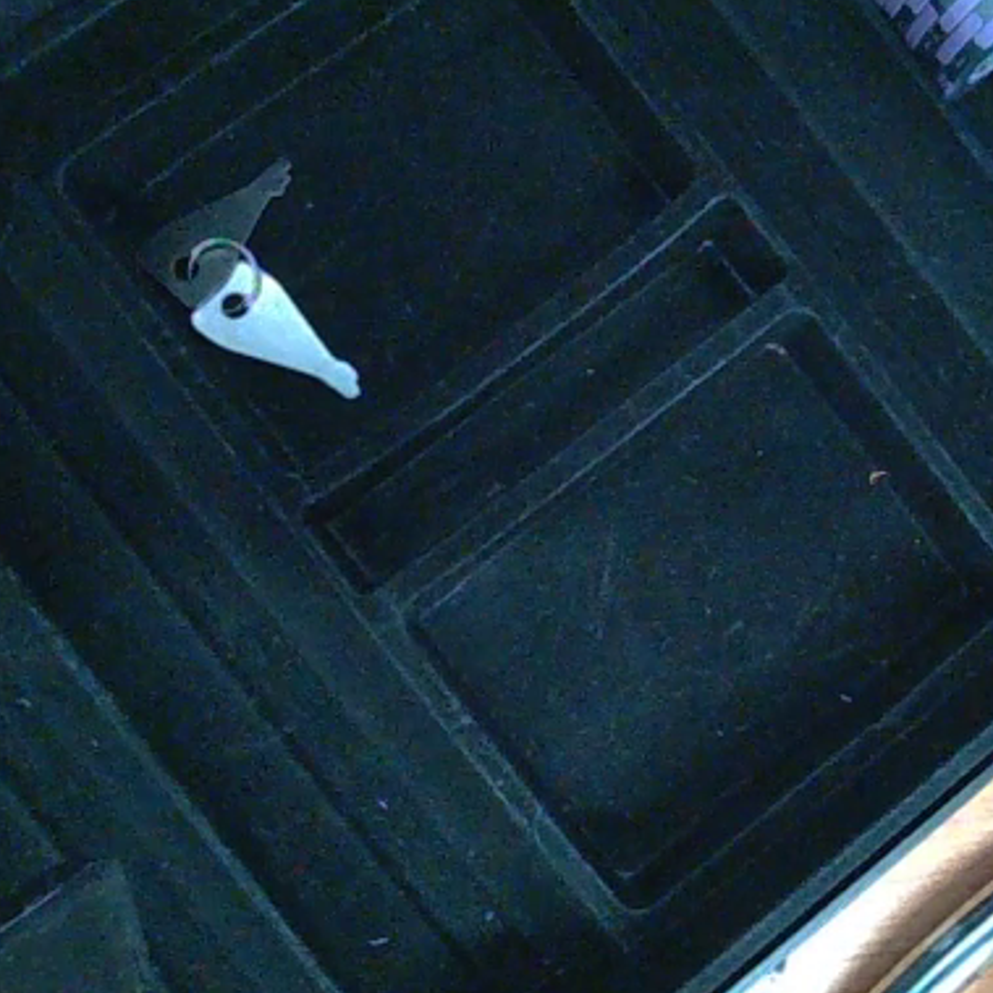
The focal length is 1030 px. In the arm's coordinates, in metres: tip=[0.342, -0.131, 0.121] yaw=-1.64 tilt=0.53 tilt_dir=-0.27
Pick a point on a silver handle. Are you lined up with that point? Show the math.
Silver handle: at (970, 941)
Going straight down, the gripper lands at: (550, 800)
Offset right in the image ~ 0.083 m
Offset up in the image ~ -0.031 m
Image right, in the arm's axes = (cos(yaw), sin(yaw)) = (cos(-1.64), sin(-1.64)) = (-0.069, -0.998)
Image up, in the arm's axes = (-sin(yaw), cos(yaw)) = (0.998, -0.069)
Move = offset right * image right + offset up * image up = 0.083 * (-0.069, -0.998) + (-0.031) * (0.998, -0.069) = (-0.037, -0.081) m
Goal = tip + move = (0.342, -0.131) + (-0.037, -0.081) = (0.305, -0.212) m
Distance to move = sqrt((-0.037)**2 + (-0.081)**2) = 0.089 m
Lined up (within 0.02 m)? 0.089 >= 0.02, so no
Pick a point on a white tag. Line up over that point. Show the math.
White tag: at (260, 326)
Going straight down, the gripper lands at: (550, 800)
Offset right in the image ~ -0.054 m
Offset up in the image ~ 0.087 m
Image right, in the arm's axes = (cos(yaw), sin(yaw)) = (cos(-1.64), sin(-1.64)) = (-0.069, -0.998)
Image up, in the arm's axes = (-sin(yaw), cos(yaw)) = (0.998, -0.069)
Move = offset right * image right + offset up * image up = -0.054 * (-0.069, -0.998) + 0.087 * (0.998, -0.069) = (0.091, 0.048) m
Goal = tip + move = (0.342, -0.131) + (0.091, 0.048) = (0.433, -0.083) m
Distance to move = sqrt(0.091**2 + 0.048**2) = 0.103 m
Lined up before moving (within 0.02 m)? 0.103 >= 0.02, so no
